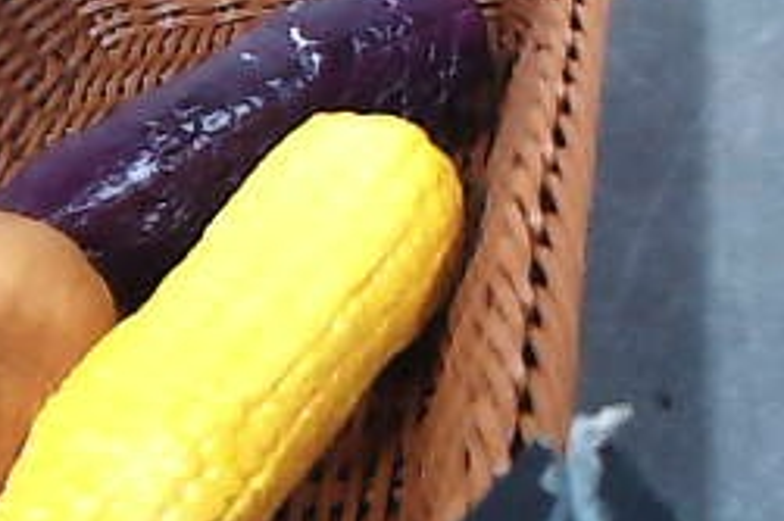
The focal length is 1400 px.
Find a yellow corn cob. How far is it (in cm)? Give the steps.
Location: (182, 428)
Edges: (124, 322), (300, 476)
Span in the image = sqrt((300 - 124)**2 + (476 - 322)**2) = 234 px
True span ~ 4.1 cm
Depth = focal length * true span / span in the image = 1400 * 4.1 / 234 = 24.5 cm
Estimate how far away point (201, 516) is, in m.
0.229
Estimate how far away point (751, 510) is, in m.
0.275
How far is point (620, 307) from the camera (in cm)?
32.4
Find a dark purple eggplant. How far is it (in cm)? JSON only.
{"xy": [392, 45], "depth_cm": 33.2}
